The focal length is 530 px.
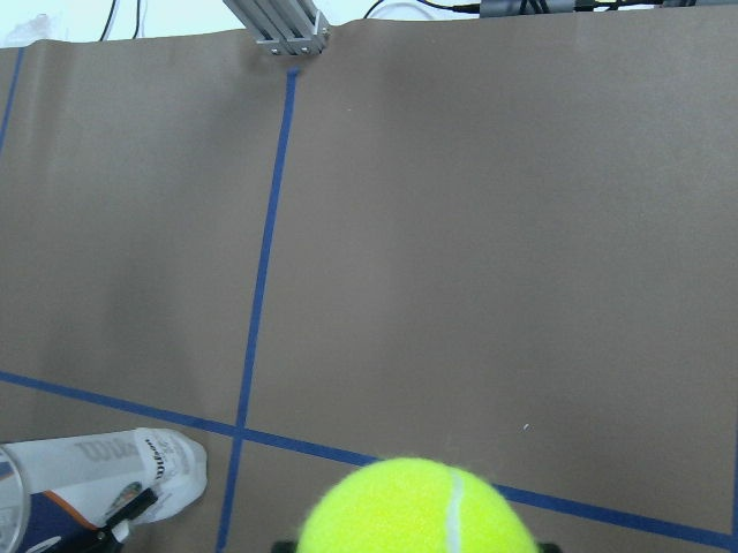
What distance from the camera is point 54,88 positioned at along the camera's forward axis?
641 mm

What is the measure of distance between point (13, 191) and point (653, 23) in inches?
27.45

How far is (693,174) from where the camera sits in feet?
1.324

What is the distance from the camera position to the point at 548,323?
0.421 metres

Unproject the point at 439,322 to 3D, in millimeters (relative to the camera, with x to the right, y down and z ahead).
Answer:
(60, 40, 448)

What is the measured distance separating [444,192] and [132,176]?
13.66 inches

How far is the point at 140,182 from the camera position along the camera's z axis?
576mm

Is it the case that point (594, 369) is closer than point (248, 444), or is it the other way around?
point (594, 369)

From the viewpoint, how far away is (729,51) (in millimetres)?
408

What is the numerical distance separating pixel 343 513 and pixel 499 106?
0.404 meters

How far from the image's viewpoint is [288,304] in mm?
496

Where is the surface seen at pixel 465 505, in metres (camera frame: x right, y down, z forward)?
(0.024, 0.058, 0.133)

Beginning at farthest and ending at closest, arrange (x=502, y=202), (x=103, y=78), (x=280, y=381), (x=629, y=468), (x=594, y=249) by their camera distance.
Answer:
(x=103, y=78)
(x=280, y=381)
(x=502, y=202)
(x=594, y=249)
(x=629, y=468)

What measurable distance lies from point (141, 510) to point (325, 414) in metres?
0.159

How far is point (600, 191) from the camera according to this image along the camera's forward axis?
0.423 meters

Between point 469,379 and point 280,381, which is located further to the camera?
point 280,381

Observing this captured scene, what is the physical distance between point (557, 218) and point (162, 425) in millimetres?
413

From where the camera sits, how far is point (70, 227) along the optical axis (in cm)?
59.7

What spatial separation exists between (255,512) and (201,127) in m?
0.385

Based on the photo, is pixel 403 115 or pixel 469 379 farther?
pixel 403 115

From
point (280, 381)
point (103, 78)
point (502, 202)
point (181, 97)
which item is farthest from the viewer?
point (103, 78)

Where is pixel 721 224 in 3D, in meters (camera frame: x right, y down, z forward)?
(0.261, -0.037, 0.393)

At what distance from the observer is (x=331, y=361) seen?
47.4 centimetres
